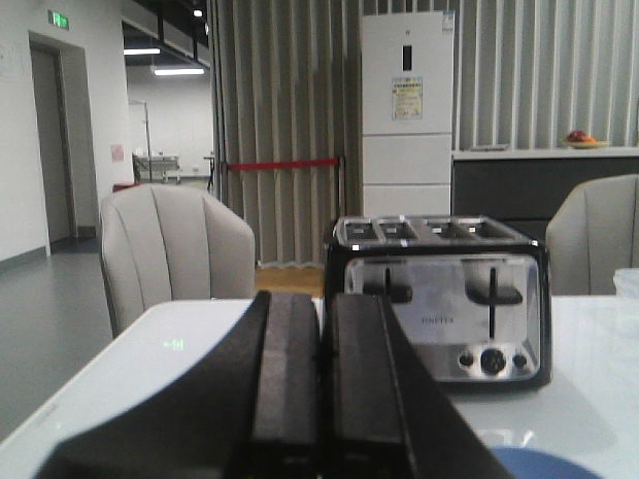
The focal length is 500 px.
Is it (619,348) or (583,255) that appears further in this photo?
(583,255)

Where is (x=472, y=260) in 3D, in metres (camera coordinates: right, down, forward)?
(0.167, 0.022, 0.553)

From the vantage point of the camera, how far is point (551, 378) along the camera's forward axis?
1.885 feet

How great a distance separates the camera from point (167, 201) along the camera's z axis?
158.7cm

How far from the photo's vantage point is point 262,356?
0.090 metres

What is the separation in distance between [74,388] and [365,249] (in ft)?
1.281

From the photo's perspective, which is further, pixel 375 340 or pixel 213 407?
pixel 375 340

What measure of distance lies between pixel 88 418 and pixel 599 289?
5.094 feet

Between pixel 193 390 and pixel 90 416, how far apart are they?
562 mm

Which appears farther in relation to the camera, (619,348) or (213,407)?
(619,348)

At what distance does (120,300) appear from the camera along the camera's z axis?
1.438 metres

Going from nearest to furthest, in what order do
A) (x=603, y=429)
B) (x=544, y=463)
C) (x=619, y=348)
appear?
(x=544, y=463) → (x=603, y=429) → (x=619, y=348)

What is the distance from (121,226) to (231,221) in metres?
0.339

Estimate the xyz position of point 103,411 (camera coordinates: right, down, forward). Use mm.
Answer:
(-238, 189, 574)

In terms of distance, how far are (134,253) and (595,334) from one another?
1.203m

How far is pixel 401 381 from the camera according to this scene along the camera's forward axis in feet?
0.279

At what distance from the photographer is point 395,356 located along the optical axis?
92 mm

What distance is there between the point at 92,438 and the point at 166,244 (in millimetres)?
1594

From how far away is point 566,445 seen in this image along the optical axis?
49.3cm

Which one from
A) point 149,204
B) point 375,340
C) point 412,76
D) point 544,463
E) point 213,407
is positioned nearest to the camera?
point 213,407

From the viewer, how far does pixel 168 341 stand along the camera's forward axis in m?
0.766

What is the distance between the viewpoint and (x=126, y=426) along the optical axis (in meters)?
0.067

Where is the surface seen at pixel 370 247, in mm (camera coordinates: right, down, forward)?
(57, 9, 563)
